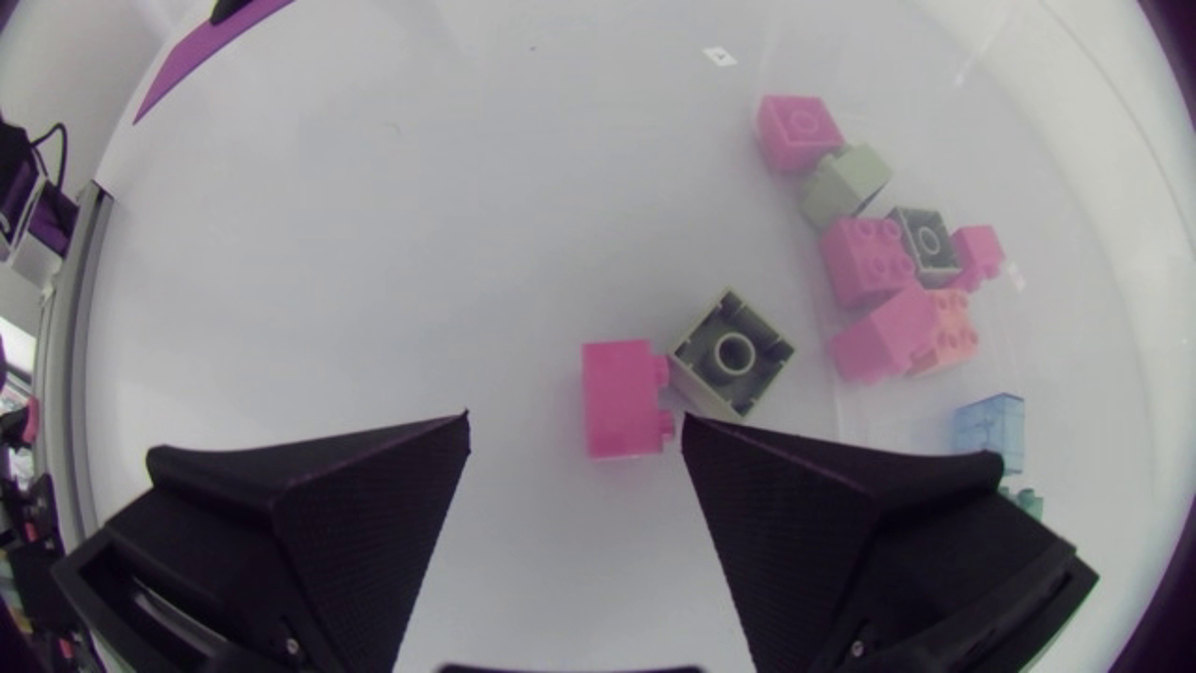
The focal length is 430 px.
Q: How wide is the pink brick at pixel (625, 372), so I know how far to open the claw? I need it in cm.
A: 1.9 cm.
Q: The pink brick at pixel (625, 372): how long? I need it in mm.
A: 30 mm.
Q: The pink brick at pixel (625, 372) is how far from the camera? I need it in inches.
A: 4.4 in.
